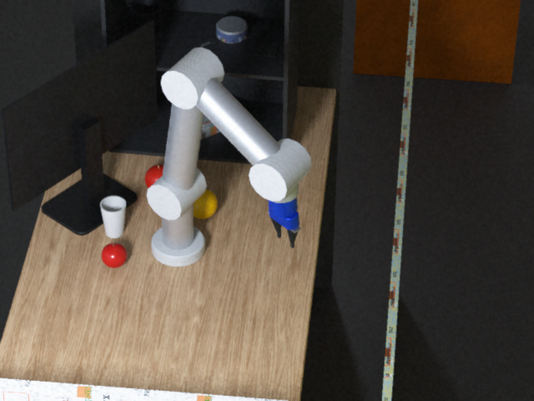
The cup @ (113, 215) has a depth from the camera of four hundred eighty-six centimetres.
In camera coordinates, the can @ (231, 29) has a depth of five hundred six centimetres.
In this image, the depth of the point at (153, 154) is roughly five hundred eighteen centimetres.
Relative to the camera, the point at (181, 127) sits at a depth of four hundred fifty-five centimetres.
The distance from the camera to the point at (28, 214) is six hundred eighteen centimetres.
